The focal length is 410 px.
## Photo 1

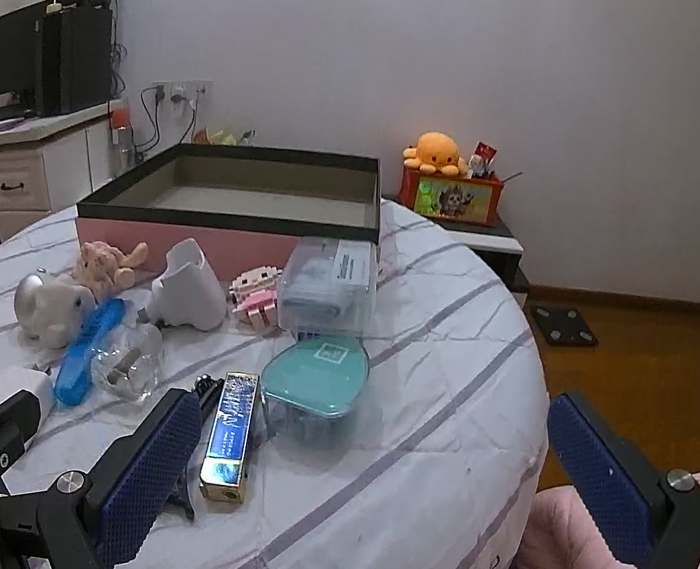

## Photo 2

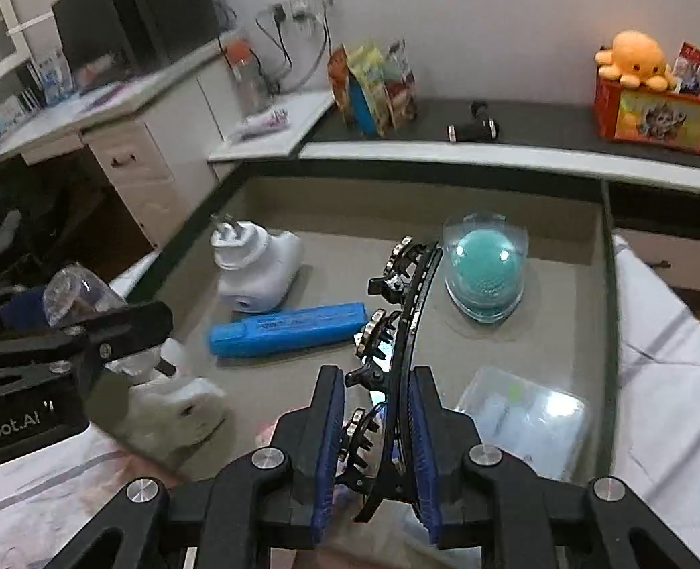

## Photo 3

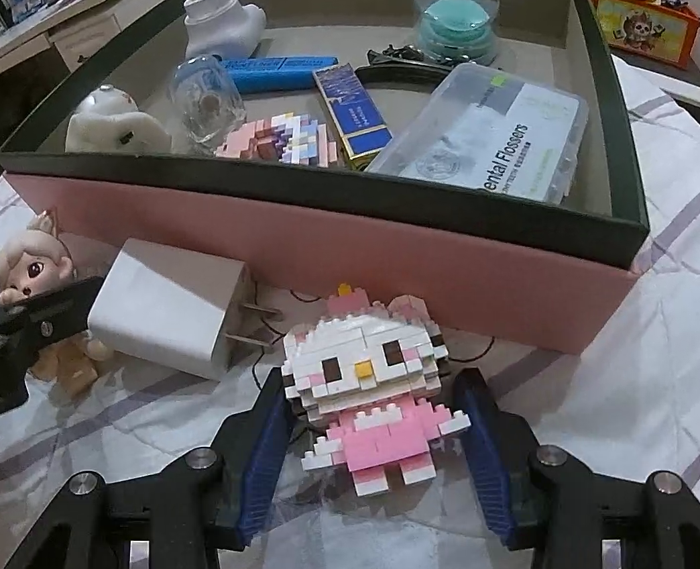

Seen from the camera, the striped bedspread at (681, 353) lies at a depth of 10.4 cm.
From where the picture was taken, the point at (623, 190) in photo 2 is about 78.5 cm away.
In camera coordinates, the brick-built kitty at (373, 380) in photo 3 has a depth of 10.1 cm.
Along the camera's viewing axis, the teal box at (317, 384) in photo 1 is 20.7 cm out.
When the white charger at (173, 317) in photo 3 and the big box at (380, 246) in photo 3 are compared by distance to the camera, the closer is the big box.
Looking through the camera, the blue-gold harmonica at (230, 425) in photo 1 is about 19.7 cm away.
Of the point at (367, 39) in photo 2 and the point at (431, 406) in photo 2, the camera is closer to the point at (431, 406) in photo 2.
